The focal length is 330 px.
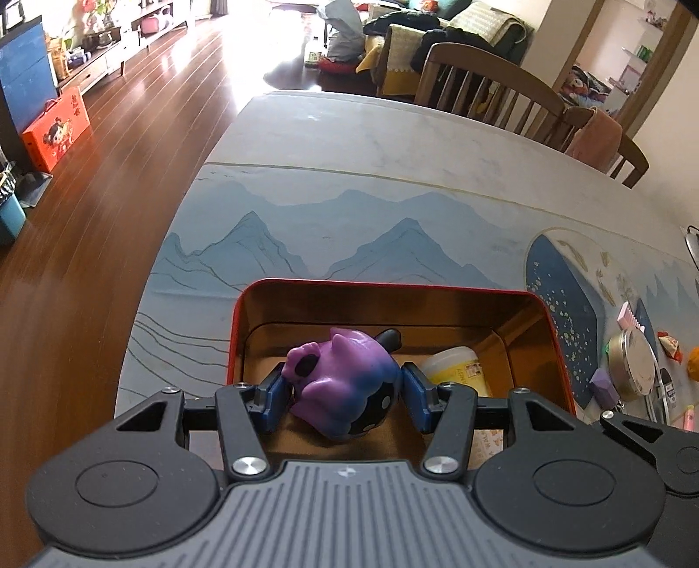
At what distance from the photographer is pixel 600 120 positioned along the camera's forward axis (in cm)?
68.5

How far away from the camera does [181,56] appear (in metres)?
2.07

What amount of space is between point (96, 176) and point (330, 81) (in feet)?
5.36

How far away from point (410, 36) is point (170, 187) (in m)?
1.41

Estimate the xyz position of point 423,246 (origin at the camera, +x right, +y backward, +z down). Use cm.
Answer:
(6.5, -27.0, -3.9)

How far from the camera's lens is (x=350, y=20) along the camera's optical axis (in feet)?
5.31

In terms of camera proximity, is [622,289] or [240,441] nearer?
[240,441]

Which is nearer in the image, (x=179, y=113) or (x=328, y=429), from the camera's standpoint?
(x=328, y=429)

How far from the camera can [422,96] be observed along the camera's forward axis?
79.3 cm

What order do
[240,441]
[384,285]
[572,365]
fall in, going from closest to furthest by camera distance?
[240,441], [384,285], [572,365]

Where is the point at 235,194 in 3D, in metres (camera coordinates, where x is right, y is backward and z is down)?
(-0.096, -0.265, -0.085)

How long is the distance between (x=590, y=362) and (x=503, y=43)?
199.5 cm

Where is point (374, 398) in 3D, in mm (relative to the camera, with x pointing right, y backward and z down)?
(11, -125, 42)

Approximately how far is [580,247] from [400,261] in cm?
25.6

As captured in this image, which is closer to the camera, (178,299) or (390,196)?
(178,299)

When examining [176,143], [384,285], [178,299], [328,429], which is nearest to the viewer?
[328,429]

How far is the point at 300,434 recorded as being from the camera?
177mm

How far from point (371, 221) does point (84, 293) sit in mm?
1165

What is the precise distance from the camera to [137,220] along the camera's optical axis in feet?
3.68

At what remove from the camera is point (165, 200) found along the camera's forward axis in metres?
1.20

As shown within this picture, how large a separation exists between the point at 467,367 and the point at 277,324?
112mm

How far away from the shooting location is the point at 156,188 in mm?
1225

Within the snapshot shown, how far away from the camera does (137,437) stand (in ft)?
0.20
